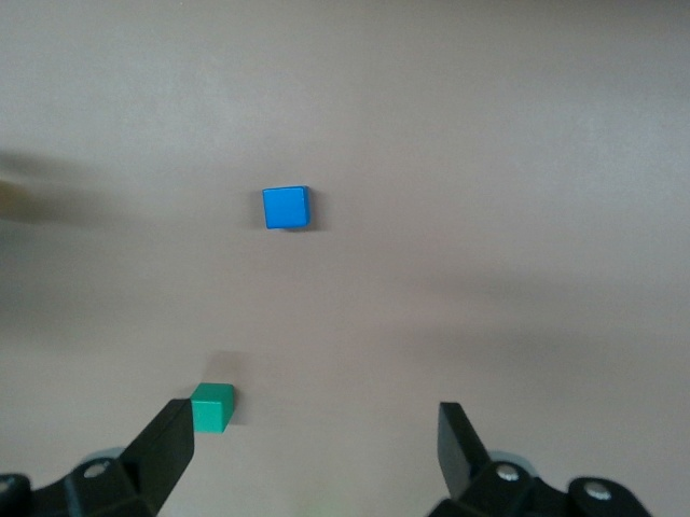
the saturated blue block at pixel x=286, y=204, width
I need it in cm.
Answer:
5.5cm
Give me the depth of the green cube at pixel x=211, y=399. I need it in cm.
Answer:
57.7cm
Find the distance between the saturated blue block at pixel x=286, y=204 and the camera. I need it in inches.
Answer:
20.0in
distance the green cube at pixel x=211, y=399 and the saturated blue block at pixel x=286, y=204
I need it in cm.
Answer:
29.3cm
